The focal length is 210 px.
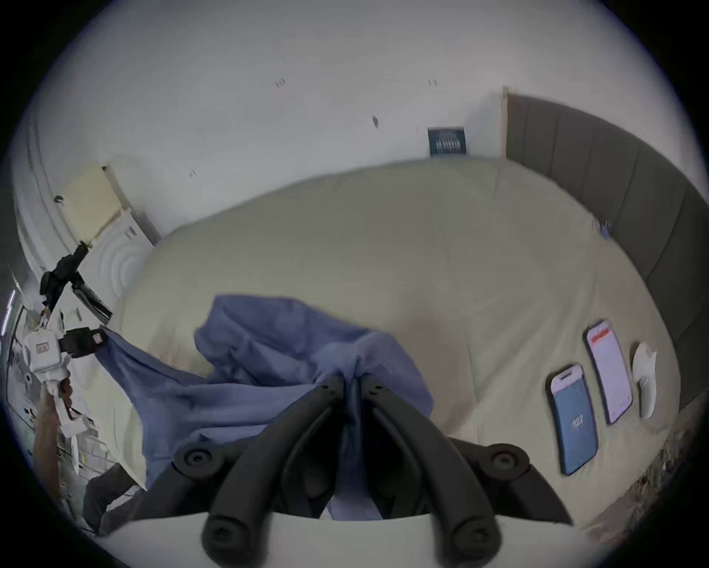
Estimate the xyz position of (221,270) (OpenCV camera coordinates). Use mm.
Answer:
(-366, -39, 502)

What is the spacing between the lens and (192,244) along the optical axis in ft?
2.377

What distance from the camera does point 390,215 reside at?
48.6cm

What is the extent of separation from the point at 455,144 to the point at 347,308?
0.911 meters

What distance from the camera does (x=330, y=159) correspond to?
82.7cm

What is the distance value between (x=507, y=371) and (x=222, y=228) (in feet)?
3.160

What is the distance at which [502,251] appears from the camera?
0.328 metres

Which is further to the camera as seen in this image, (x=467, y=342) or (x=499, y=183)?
(x=499, y=183)

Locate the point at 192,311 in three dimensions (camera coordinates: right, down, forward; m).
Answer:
(-0.399, 0.067, 0.413)

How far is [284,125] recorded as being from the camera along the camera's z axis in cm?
70.2

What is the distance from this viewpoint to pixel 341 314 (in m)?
0.327

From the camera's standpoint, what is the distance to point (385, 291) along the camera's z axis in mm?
337

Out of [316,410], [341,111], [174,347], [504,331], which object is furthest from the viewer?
[341,111]

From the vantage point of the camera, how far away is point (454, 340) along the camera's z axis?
0.844 feet

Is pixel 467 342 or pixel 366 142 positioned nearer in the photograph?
pixel 467 342

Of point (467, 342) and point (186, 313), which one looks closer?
point (467, 342)

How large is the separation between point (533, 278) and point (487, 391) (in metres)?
0.211

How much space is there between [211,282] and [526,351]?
0.673 meters

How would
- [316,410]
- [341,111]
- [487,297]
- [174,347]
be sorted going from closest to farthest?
1. [316,410]
2. [487,297]
3. [174,347]
4. [341,111]

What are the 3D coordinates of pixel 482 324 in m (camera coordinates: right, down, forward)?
(0.180, 0.056, 0.259)

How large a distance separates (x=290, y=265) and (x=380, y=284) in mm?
206

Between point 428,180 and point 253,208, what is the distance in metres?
0.685

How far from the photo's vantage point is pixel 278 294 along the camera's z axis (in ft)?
1.270
